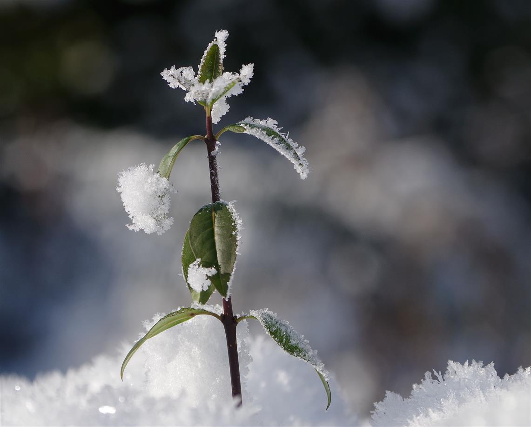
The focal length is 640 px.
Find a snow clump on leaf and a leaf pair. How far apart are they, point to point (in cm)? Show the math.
Snow clump on leaf: at (145, 198), depth ≈ 25.7 cm
Leaf pair: at (210, 250), depth ≈ 24.4 cm
Gap in the image plane ≈ 3.4 cm
Depth gap = 25.7 - 24.4 = 1.3 cm
Distance = √(gap in the image plane² + depth gap²) = √(3.4² + 1.3²) = 3.6 cm
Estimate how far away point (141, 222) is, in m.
0.259
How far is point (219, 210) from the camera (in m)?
0.253
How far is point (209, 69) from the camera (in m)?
0.261
